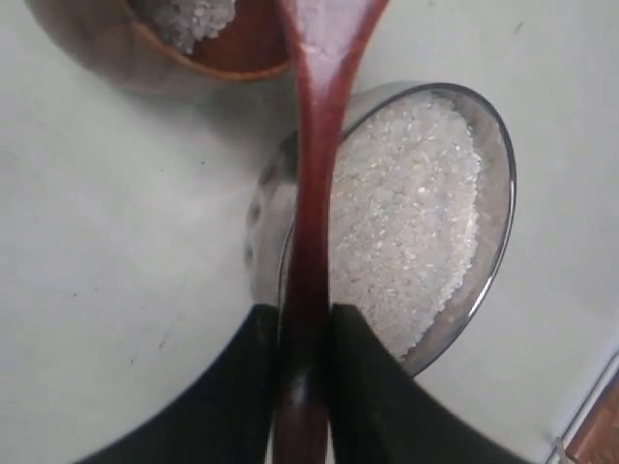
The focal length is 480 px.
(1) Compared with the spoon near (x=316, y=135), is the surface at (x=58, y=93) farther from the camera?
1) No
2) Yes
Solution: 2)
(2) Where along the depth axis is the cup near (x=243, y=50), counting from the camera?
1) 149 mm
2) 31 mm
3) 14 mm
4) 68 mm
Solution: 1)
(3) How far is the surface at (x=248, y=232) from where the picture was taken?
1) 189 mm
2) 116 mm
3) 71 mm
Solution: 1)
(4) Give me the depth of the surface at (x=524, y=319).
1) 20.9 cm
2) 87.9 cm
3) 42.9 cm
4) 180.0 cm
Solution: 3)
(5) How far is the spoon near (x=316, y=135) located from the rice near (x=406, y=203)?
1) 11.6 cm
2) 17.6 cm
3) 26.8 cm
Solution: 1)
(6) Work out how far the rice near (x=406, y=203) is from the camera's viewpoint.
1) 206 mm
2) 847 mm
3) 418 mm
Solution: 1)
